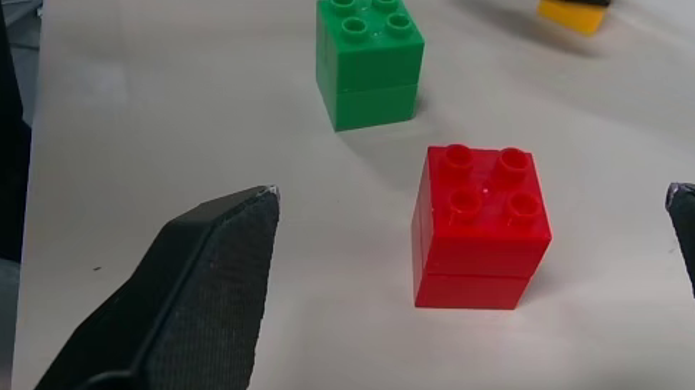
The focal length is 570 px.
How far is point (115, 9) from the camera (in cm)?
23.2
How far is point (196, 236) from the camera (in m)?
0.073
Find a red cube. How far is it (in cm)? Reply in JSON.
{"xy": [479, 225], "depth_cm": 13.9}
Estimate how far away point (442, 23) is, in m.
0.251
